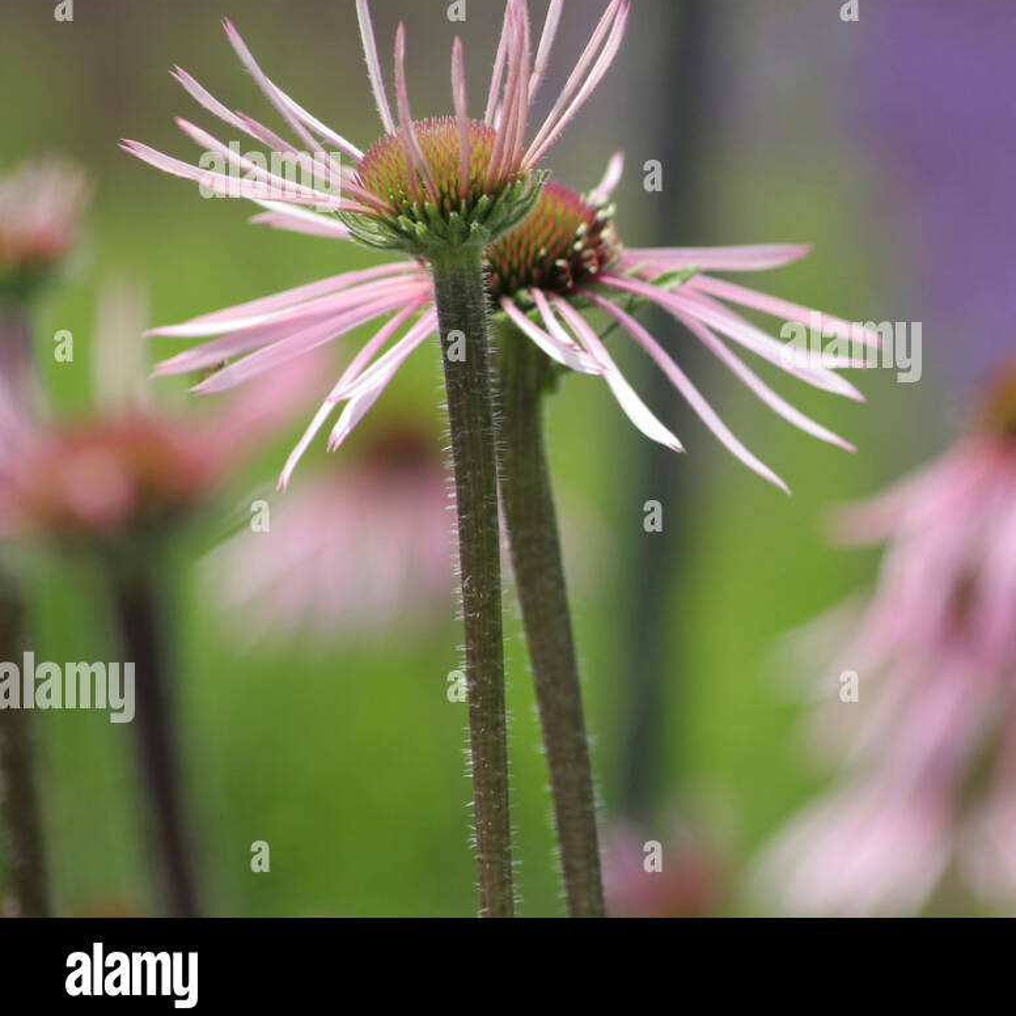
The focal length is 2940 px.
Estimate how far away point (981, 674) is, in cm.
63.6
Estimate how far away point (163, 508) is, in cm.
57.8
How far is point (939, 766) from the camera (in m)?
0.663
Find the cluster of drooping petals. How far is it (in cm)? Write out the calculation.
Position in the image: (549, 314)
Opposite edges: (160, 330), (870, 330)
Size in pixels = 870 - 160 = 710 px
Physical size ≈ 9.1 cm
Depth = focal length * physical size / size in pixels = 2940 * 9.1 / 710 = 37.7 cm
